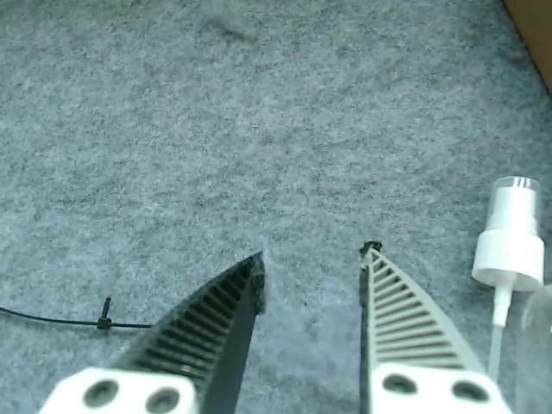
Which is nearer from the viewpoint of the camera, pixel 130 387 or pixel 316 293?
pixel 130 387

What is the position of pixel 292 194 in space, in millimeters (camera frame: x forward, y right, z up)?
(184, 8, 5)

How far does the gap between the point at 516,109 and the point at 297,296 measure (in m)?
0.135

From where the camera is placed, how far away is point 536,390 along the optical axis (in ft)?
0.460

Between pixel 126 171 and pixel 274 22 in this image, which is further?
pixel 274 22

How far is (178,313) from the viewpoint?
0.099 metres

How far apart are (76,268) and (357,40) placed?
18.8 cm

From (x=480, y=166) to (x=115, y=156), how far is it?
7.13 inches

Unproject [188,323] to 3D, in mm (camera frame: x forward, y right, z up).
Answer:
(97, -21, -29)

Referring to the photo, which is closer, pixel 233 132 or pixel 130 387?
pixel 130 387

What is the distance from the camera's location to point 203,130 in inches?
8.15

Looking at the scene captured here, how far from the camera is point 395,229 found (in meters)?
0.170

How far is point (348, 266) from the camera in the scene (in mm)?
168

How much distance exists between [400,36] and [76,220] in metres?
0.196

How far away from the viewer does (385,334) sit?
0.313 feet

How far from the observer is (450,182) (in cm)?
17.5

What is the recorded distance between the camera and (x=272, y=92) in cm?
21.0

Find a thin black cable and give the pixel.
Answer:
[51, 321]
